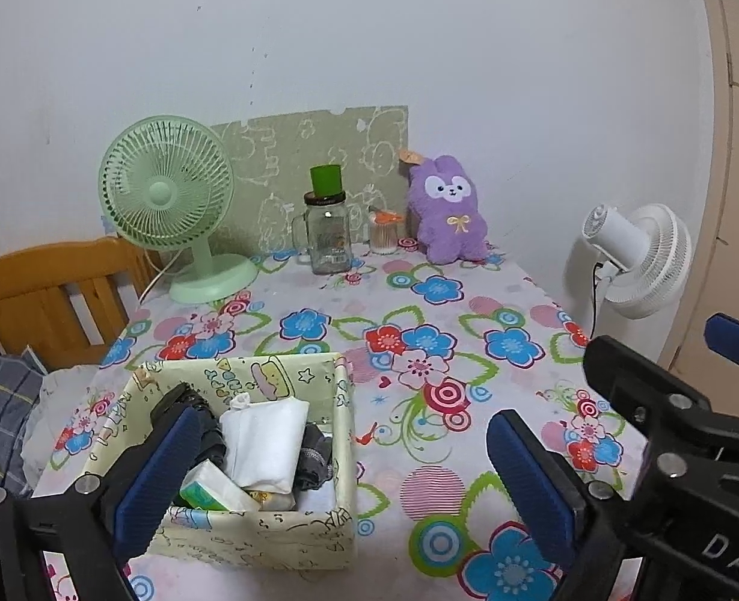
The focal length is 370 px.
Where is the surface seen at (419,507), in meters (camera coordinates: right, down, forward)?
(0.045, 0.174, 0.277)

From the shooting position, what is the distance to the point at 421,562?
232mm

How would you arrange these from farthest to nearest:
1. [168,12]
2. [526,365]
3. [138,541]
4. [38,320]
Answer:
[38,320]
[168,12]
[526,365]
[138,541]

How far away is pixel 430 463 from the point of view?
1.045 feet

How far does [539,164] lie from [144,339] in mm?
885

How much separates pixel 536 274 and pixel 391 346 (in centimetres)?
61.1

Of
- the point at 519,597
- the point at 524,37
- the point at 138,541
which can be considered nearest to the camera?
the point at 138,541

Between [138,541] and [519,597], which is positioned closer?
[138,541]

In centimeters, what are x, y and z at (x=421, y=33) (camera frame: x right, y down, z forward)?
(11.5, -53.0, 59.3)

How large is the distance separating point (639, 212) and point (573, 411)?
2.265 feet

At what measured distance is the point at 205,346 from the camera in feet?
1.612

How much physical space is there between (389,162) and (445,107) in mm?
169

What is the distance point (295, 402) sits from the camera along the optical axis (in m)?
0.260

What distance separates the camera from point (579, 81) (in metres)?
0.668

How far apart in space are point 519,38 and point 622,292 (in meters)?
0.616

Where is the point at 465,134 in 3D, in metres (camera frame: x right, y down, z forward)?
(0.209, -0.350, 0.712)

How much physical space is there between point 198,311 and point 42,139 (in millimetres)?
591

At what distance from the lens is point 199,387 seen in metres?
0.309

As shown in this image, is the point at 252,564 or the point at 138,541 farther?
the point at 252,564

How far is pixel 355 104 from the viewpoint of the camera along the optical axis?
65.4cm

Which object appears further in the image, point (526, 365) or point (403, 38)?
point (403, 38)

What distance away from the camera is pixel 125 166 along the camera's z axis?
1.398 ft

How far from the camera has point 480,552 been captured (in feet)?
0.769
